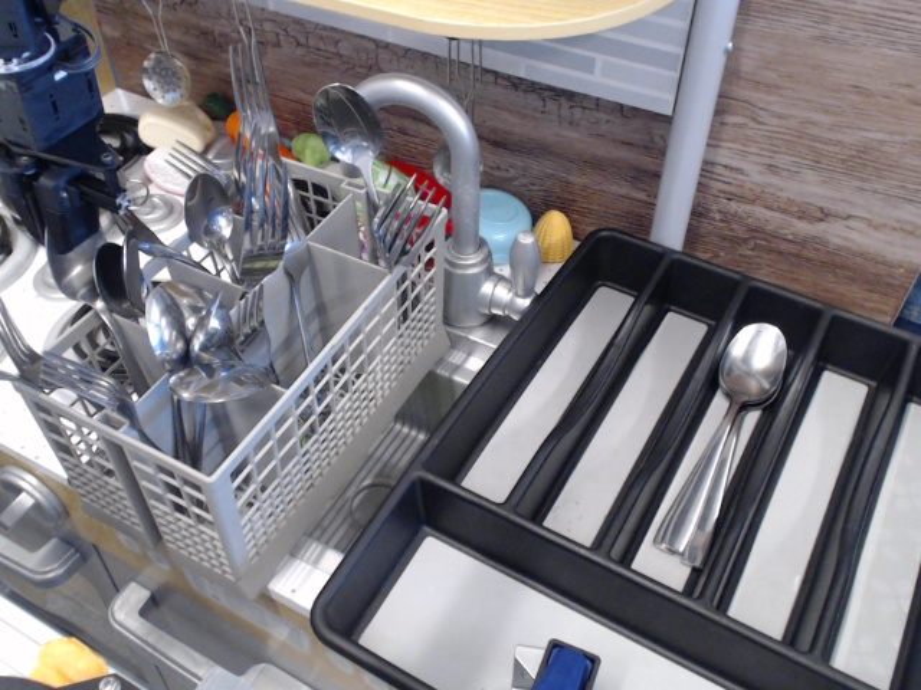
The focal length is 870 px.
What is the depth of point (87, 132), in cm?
43.0
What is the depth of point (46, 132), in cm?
41.8
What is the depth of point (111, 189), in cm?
42.6
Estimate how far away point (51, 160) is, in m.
0.44
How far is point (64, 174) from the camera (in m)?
0.43
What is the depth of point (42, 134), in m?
0.42
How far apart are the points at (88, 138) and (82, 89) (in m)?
0.02
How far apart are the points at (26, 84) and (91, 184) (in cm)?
5.5
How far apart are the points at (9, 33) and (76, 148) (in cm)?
5.8
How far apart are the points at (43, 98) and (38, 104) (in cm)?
0.4
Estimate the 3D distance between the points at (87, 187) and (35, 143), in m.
0.03
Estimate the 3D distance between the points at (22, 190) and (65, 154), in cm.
5.2
